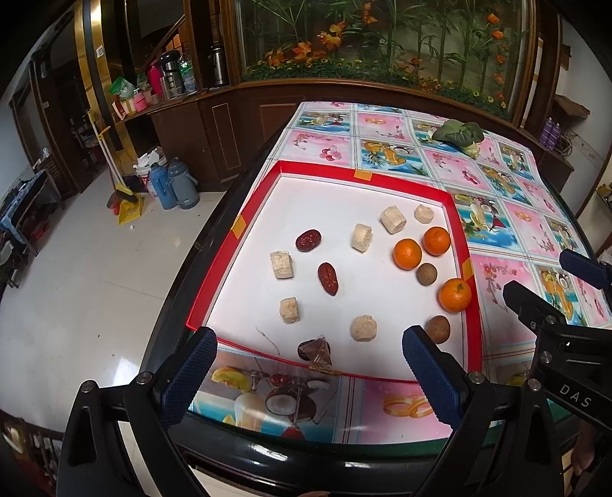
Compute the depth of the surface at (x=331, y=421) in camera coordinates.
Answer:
The camera is 15.6 centimeters from the surface at (x=331, y=421).
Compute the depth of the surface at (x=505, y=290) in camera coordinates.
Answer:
The camera is 11.3 centimeters from the surface at (x=505, y=290).
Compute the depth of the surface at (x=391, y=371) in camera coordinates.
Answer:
The camera is 17.7 centimeters from the surface at (x=391, y=371).
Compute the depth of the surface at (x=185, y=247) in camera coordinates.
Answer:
The camera is 126.8 centimeters from the surface at (x=185, y=247).
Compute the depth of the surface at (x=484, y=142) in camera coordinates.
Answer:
The camera is 46.2 centimeters from the surface at (x=484, y=142).
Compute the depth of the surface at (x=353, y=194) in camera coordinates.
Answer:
The camera is 31.4 centimeters from the surface at (x=353, y=194).
